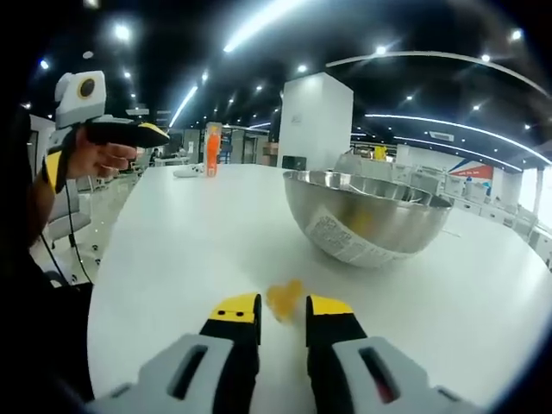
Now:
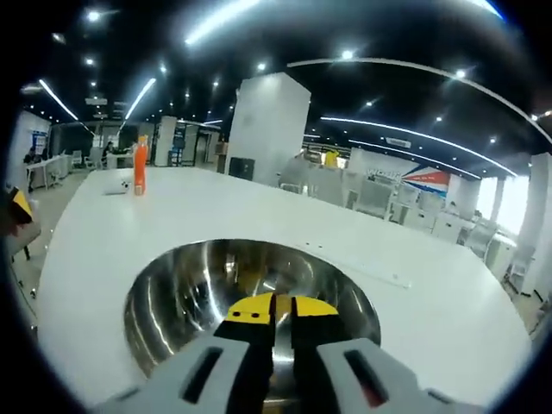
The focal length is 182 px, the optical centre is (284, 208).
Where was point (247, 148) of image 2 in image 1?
[298, 147]
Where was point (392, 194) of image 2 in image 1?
[439, 184]
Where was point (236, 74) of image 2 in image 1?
[278, 77]
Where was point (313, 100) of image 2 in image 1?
[356, 98]
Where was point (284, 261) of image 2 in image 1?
moved
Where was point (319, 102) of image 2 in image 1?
[361, 99]
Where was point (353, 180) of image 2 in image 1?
[402, 173]
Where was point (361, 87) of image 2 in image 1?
[400, 82]
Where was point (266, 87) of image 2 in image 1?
[309, 88]
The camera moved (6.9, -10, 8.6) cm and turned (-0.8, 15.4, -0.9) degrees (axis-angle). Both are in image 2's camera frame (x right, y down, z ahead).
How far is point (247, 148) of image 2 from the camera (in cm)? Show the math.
Same point in image 1: (298, 147)
Lens distortion: small
Corrected for the turn = (298, 147) rotated by (0.8, -15.4, 0.9) degrees = (250, 143)
Disparity in y = 143 - 148 = -5 px, too small to triangulate
Depth by eye ≈ 308.5 cm
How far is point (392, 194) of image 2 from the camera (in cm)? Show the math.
Same point in image 1: (439, 184)
Lens distortion: too large to triangulate
Depth by eye ≈ 195.1 cm
